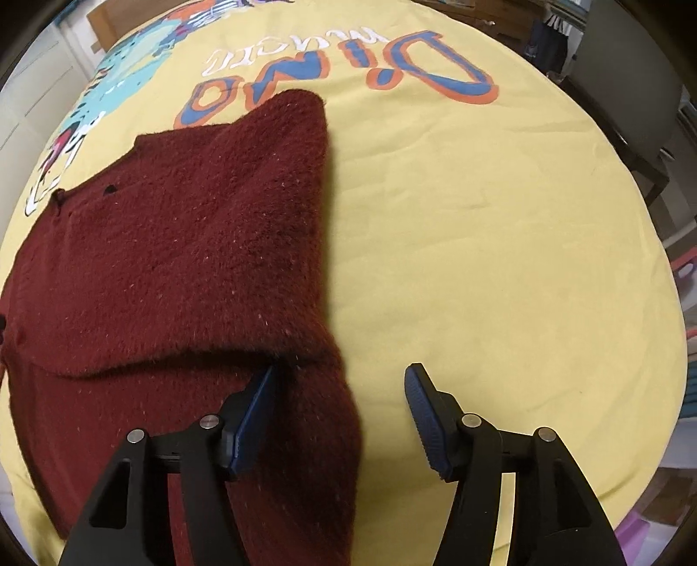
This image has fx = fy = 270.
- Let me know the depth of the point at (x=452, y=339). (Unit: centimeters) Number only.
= 13.4
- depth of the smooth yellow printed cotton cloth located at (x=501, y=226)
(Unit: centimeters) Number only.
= 14.9
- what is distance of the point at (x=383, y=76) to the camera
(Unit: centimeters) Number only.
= 18.7
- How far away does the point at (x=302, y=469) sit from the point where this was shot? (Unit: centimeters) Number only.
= 10.7
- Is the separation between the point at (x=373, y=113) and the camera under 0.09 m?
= nope
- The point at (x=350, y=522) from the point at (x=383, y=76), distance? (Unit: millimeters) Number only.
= 333
